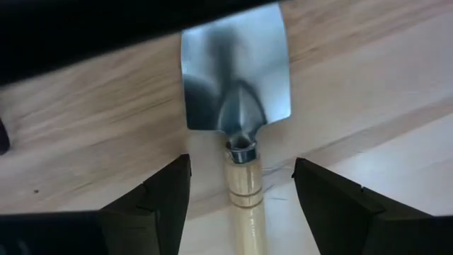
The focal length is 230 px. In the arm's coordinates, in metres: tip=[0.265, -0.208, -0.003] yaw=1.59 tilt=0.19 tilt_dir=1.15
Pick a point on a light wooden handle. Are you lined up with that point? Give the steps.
Light wooden handle: pixel (245, 205)
Spot straight below the gripper: (245, 162)
Offset right in the image ≈ -0.001 m
Offset up in the image ≈ -0.028 m
Image right, in the arm's axes = (cos(yaw), sin(yaw)) = (cos(1.59), sin(1.59)) = (-0.019, 1.000)
Image up, in the arm's axes = (-sin(yaw), cos(yaw)) = (-1.000, -0.019)
Move = offset right × image right + offset up × image up = -0.001 × (-0.019, 1.000) + (-0.028) × (-1.000, -0.019) = (0.028, 0.000) m
New position = tip + move = (0.265, -0.208) + (0.028, 0.000) = (0.293, -0.208) m
Length of the move = √(0.028² + 0.000²) = 0.028 m
Lined up (within 0.02 m)? 0.028 ≥ 0.02, so no
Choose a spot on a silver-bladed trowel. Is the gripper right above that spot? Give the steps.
Silver-bladed trowel: pixel (237, 78)
Spot straight below the gripper: (245, 162)
Offset right in the image ≈ -0.003 m
Offset up in the image ≈ 0.041 m
Image right, in the arm's axes = (cos(yaw), sin(yaw)) = (cos(1.59), sin(1.59)) = (-0.019, 1.000)
Image up, in the arm's axes = (-sin(yaw), cos(yaw)) = (-1.000, -0.019)
Move = offset right × image right + offset up × image up = -0.003 × (-0.019, 1.000) + 0.041 × (-1.000, -0.019) = (-0.041, -0.004) m
New position = tip + move = (0.265, -0.208) + (-0.041, -0.004) = (0.224, -0.212) m
Length of the move = √((-0.041)² + (-0.004)²) = 0.041 m
Lined up (within 0.02 m)? 0.041 ≥ 0.02, so no
